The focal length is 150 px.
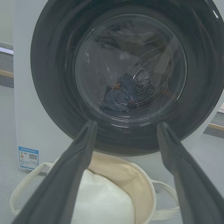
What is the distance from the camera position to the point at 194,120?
42.9 cm

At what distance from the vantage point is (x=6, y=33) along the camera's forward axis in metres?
1.230

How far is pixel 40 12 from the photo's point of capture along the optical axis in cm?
35.0

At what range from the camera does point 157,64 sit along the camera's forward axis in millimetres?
423

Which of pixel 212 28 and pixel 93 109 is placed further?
pixel 93 109

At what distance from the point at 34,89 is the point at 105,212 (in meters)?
0.433

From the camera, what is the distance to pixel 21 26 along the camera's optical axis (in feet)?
1.224

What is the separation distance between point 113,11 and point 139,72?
0.553 feet

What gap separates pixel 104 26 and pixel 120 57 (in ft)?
0.297

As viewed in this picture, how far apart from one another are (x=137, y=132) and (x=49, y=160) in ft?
1.148

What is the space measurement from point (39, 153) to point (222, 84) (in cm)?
62.9

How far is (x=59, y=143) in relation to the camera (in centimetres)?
54.9

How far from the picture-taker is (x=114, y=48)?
0.414 meters

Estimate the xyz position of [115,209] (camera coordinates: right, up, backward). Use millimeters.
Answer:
(11, -319, -503)

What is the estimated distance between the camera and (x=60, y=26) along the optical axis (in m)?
0.353

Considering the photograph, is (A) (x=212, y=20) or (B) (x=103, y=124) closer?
(A) (x=212, y=20)

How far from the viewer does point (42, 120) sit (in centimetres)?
50.1

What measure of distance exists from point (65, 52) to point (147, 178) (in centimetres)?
44.9

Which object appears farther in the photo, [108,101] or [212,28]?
[108,101]

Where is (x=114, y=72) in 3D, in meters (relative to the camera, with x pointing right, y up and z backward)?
(0.006, 0.117, -0.455)

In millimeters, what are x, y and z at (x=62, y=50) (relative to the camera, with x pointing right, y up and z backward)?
(-121, 152, -386)
